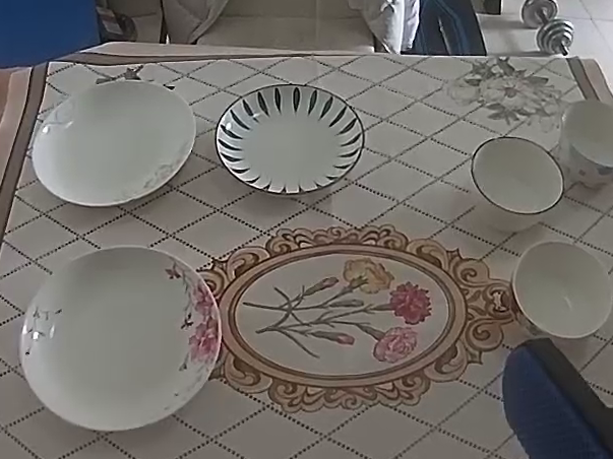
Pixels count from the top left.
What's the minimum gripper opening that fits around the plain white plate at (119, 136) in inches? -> 8.5 inches
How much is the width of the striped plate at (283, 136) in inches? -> 7.2 inches
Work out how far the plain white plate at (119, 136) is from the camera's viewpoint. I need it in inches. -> 31.5 inches
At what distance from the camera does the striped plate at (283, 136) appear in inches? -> 30.9 inches
